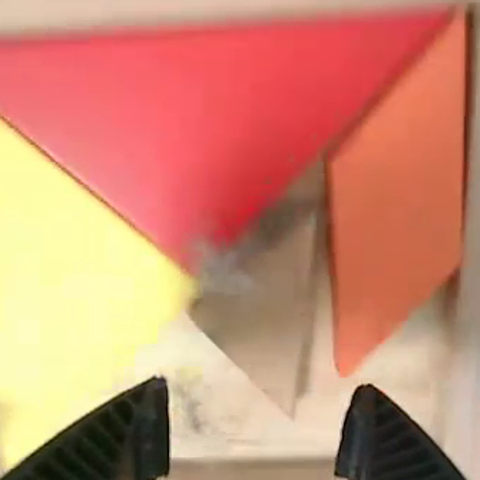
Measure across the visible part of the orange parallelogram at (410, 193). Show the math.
True span ≈ 2.7 cm
Edge pixels: (328, 192), (464, 194)
Span in the image = √((464 − 328)² + (194 − 192)²) = 136 px
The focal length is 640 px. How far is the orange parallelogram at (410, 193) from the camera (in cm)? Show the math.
Distance from the camera = focal length × true span / span in the image = 640 × 2.7 / 136 = 12.7 cm
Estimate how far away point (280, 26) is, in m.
0.119
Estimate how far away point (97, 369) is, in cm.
14.8
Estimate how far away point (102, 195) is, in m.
0.132
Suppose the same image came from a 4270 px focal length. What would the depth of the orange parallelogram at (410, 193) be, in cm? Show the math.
Distance from the camera = focal length × true span / span in the image = 4270 × 2.7 / 136 = 84.8 cm
